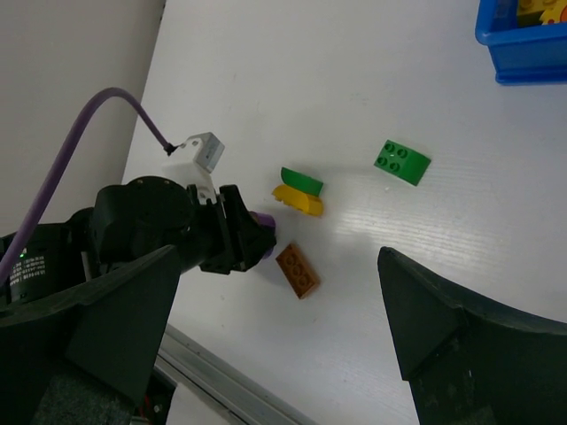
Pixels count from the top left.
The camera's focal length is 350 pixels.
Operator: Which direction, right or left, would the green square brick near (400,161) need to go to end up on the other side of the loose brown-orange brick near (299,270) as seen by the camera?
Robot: left
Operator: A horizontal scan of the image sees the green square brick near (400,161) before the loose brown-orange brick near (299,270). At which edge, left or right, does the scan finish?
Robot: left
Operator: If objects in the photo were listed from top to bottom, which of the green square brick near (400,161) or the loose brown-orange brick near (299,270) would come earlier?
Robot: the green square brick
